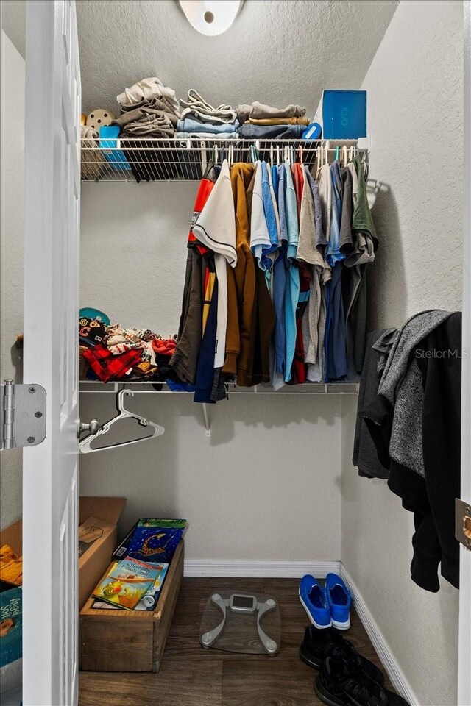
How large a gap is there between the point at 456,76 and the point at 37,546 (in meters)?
1.43

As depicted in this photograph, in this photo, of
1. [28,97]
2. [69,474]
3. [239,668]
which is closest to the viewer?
[28,97]

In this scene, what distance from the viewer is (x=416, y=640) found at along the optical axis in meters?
1.29

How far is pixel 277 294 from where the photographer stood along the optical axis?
1.64 meters

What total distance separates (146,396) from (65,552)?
4.38ft

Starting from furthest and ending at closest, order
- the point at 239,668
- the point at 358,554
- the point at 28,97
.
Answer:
the point at 358,554 > the point at 239,668 > the point at 28,97

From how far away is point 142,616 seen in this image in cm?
150

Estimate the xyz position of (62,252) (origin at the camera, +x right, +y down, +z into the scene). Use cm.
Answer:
(-34, -20, 80)

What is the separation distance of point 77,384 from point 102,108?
5.17ft

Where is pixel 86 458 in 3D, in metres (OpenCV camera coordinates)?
(-0.80, 0.57, 2.21)

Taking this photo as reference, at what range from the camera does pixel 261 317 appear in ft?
5.27

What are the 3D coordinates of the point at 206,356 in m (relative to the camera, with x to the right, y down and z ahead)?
(-0.11, 0.01, 1.61)

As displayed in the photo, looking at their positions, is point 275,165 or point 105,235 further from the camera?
point 105,235

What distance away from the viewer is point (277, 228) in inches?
62.2

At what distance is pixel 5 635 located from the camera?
508 millimetres

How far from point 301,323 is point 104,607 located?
1322 millimetres

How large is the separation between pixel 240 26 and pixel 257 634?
2.41 meters

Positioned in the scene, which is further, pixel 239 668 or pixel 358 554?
pixel 358 554

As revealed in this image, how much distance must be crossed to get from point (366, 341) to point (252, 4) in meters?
1.30

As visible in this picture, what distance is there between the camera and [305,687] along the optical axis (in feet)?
4.79

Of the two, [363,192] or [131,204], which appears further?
[131,204]

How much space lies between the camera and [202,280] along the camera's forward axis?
1.64 meters

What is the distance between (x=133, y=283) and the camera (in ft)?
7.27
